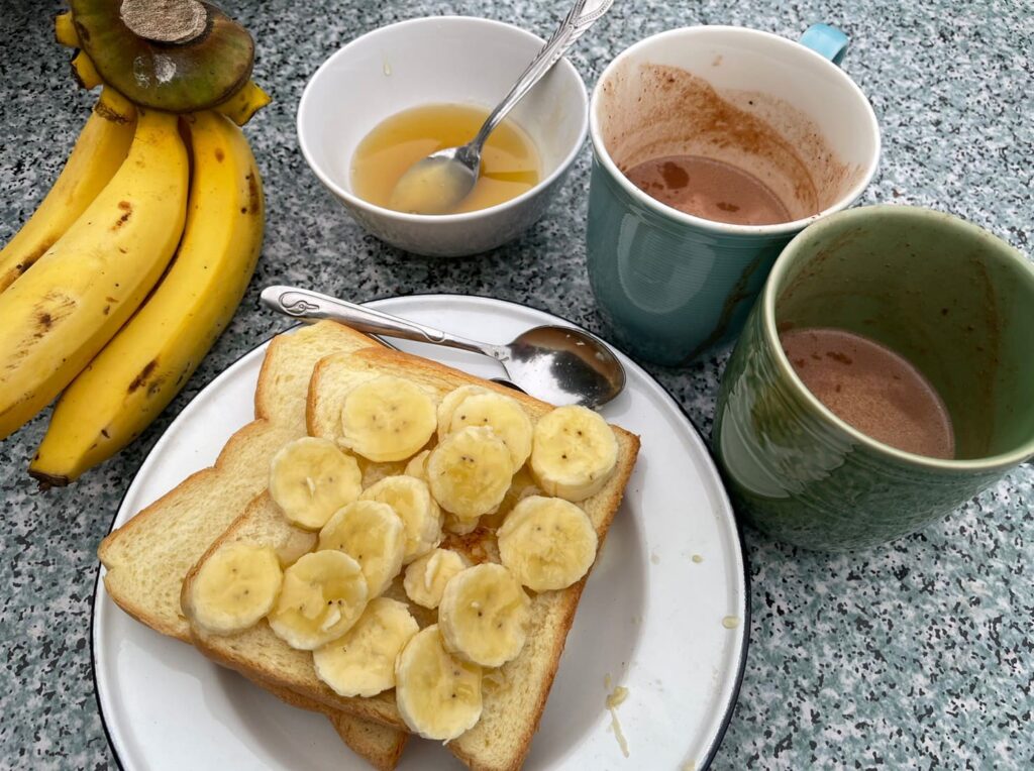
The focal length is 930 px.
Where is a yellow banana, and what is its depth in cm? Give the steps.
Pixel: (166, 310)
Endpoints: (60, 483), (252, 158)
Size in the image = √((252 − 60)² + (483 − 158)²) = 377 px
Real size ≈ 13.0 cm
Distance = focal length × real size ÷ size in the image = 930 × 13.0 ÷ 377 = 32.1 cm
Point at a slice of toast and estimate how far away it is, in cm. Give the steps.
Pixel: (546, 609)
Endpoints: (310, 382), (521, 764)
Size in the image = √((521 − 310)² + (764 − 382)²) = 436 px
Real size ≈ 12.9 cm
Distance = focal length × real size ÷ size in the image = 930 × 12.9 ÷ 436 = 27.5 cm
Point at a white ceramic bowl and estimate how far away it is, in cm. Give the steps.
Pixel: (440, 79)
Endpoints: (298, 110), (586, 128)
Size in the image = √((586 − 298)² + (128 − 110)²) = 289 px
Real size ≈ 11.2 cm
Distance = focal length × real size ÷ size in the image = 930 × 11.2 ÷ 289 = 36.0 cm
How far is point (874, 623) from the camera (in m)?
0.297
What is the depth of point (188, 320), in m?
0.316
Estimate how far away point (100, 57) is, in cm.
30.9
